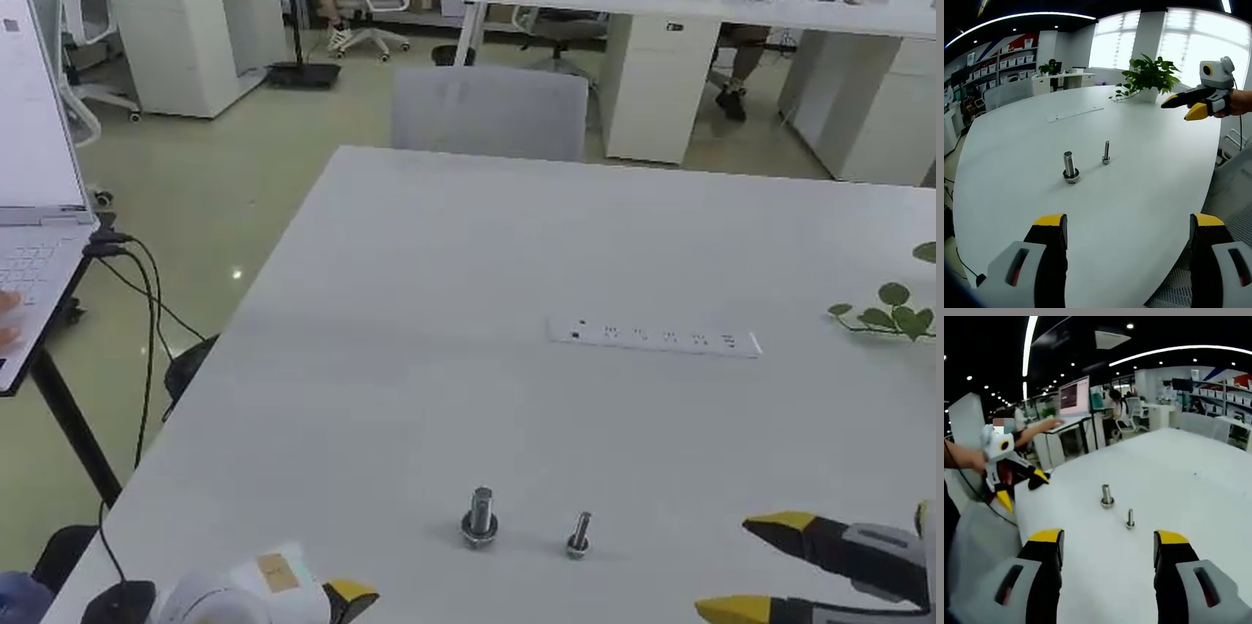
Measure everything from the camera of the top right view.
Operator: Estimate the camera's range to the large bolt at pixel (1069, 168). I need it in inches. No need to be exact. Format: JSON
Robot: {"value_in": 10}
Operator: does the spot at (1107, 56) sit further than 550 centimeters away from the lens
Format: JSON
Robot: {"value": false}
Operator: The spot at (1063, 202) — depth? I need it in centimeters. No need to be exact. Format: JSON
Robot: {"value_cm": 25}
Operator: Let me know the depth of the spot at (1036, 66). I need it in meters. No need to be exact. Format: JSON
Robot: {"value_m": 3.71}
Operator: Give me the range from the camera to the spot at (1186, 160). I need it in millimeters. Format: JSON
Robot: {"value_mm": 364}
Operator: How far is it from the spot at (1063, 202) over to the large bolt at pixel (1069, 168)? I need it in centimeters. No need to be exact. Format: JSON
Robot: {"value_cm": 7}
